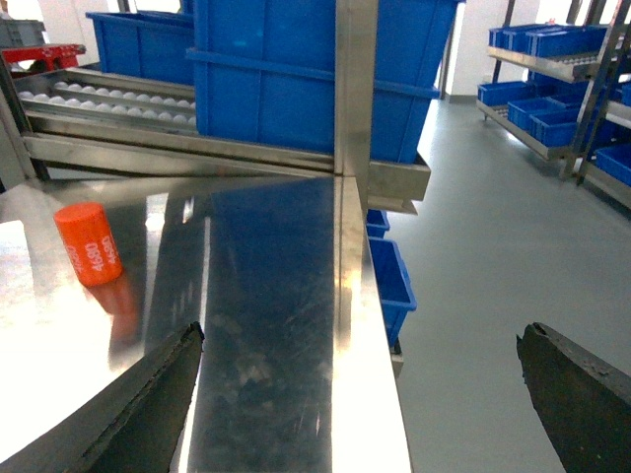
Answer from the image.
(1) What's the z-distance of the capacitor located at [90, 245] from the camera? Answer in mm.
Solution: 418
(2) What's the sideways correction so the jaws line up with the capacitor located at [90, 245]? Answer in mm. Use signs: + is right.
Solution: -260
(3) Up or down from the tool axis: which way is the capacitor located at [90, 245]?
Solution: down
